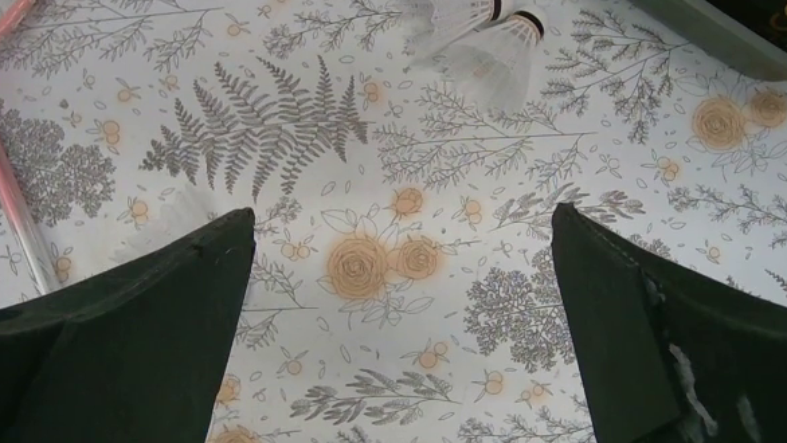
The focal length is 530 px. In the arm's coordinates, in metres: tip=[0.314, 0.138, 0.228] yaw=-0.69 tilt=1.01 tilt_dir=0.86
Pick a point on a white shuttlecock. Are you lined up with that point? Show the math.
White shuttlecock: pixel (485, 66)
Where the gripper would land if lowered vertically: (397, 226)
Offset right in the image ≈ 0.063 m
Offset up in the image ≈ 0.113 m
Image right, in the arm's axes = (cos(yaw), sin(yaw)) = (cos(-0.69), sin(-0.69)) = (0.771, -0.637)
Image up, in the arm's axes = (-sin(yaw), cos(yaw)) = (0.637, 0.771)
Move = offset right × image right + offset up × image up = 0.063 × (0.771, -0.637) + 0.113 × (0.637, 0.771) = (0.121, 0.047) m
New position = tip + move = (0.314, 0.138) + (0.121, 0.047) = (0.435, 0.185) m
Distance to move = √(0.121² + 0.047²) = 0.130 m
Lined up (within 0.02 m)? 0.130 ≥ 0.02, so no
